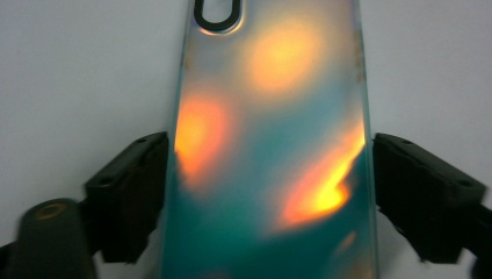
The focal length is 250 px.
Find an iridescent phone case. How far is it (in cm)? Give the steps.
Position in the image: (270, 206)
Edges: (175, 139), (369, 139)
Apparent size = 369 − 175 = 194 px
Physical size ≈ 6.7 cm
Depth = focal length × physical size ÷ apparent size = 250 × 6.7 ÷ 194 = 8.6 cm
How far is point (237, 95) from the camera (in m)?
0.090
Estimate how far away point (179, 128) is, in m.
0.090
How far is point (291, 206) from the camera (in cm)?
8.0
